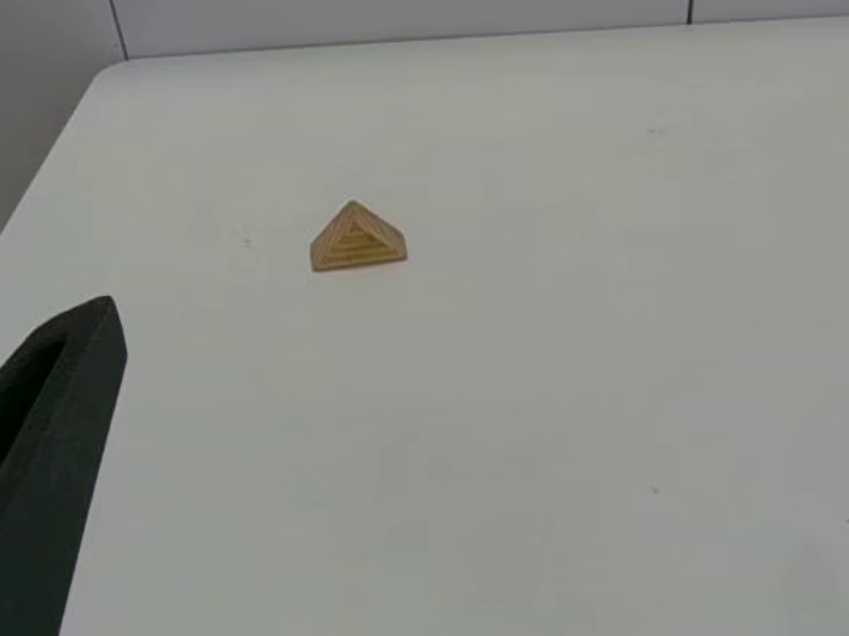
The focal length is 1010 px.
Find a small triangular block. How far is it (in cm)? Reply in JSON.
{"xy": [356, 240], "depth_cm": 50.2}
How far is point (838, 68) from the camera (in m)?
0.644
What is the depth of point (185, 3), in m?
0.696
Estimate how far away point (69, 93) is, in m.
0.737
